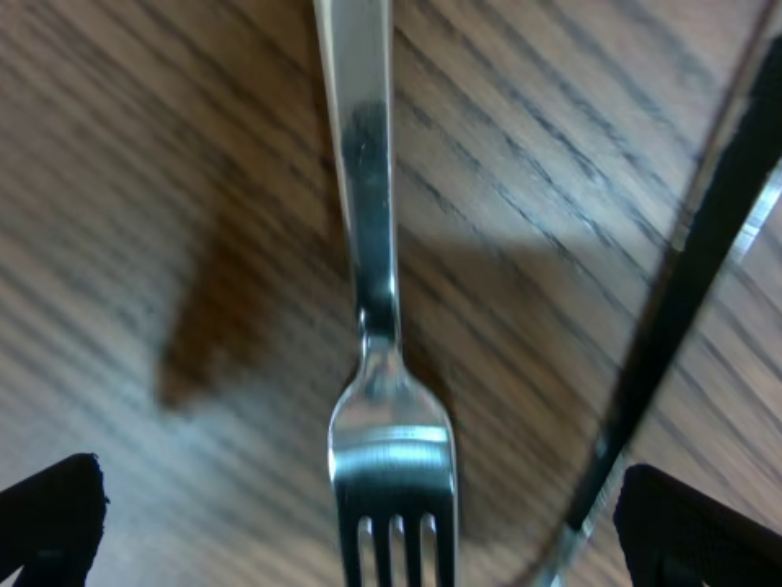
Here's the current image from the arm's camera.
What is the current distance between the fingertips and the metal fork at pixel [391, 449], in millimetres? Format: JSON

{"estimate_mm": 14}

